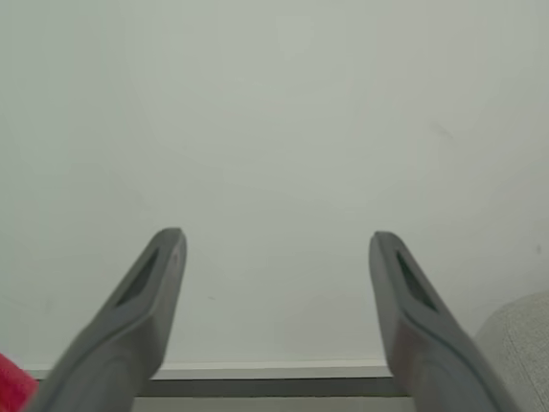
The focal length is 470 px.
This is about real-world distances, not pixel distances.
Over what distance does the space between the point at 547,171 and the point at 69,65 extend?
25.21 inches

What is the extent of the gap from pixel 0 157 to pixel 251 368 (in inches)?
19.85

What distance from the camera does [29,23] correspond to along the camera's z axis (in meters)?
0.614

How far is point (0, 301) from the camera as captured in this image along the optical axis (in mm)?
794

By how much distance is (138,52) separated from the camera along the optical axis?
1.999 ft

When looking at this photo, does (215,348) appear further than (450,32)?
Yes

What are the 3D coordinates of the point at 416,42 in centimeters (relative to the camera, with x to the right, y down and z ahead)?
(17.0, -19.6, 55.8)

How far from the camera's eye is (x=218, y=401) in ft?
2.616

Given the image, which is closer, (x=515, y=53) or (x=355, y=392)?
(x=515, y=53)

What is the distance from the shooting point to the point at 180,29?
591mm

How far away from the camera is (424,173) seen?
0.616 meters

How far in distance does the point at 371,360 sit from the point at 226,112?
0.445m

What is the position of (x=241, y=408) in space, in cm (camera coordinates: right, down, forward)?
(-5.4, 34.0, 77.8)

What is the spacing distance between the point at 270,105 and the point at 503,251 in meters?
0.378

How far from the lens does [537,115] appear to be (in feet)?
1.864

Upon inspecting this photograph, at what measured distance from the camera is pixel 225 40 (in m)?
0.589

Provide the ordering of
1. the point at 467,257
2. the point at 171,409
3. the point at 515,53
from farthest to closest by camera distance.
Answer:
the point at 171,409
the point at 467,257
the point at 515,53

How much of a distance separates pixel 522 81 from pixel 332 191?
0.881 feet

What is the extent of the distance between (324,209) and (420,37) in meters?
0.250

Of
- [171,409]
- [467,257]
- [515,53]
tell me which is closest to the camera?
[515,53]

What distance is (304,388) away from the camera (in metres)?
0.771

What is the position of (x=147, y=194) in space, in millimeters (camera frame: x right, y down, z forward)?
(-184, -16, 684)
